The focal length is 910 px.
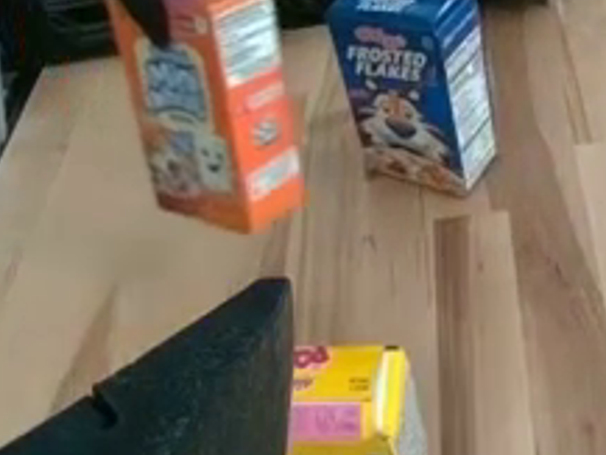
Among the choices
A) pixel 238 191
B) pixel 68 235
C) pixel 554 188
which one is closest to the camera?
pixel 238 191

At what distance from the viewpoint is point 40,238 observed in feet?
2.013

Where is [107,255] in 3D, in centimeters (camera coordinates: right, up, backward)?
(-12.0, -1.6, -58.6)

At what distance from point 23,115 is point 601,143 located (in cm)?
43.8

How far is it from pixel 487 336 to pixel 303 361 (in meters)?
0.169

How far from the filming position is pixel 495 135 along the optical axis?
0.569 m

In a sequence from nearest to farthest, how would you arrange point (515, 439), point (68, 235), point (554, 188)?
point (515, 439) → point (554, 188) → point (68, 235)

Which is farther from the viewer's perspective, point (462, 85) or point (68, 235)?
point (68, 235)

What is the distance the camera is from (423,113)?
506mm

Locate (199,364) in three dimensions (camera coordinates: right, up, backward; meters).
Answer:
(-0.009, -0.012, -0.084)

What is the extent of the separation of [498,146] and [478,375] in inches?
6.65

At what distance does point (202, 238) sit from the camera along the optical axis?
0.574 metres

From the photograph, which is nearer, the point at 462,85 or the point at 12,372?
the point at 462,85

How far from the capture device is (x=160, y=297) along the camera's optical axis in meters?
0.549

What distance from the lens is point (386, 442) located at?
0.308m

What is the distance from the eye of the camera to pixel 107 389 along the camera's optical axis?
8.0 cm

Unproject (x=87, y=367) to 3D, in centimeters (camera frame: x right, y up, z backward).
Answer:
(-11.7, -7.7, -52.7)

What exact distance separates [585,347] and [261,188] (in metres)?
0.182

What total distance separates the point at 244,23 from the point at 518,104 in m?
0.236

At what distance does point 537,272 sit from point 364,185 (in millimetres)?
132

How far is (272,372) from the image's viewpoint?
0.315 ft

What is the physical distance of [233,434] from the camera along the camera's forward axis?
0.276 feet

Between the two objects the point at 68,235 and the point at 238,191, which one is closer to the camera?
the point at 238,191
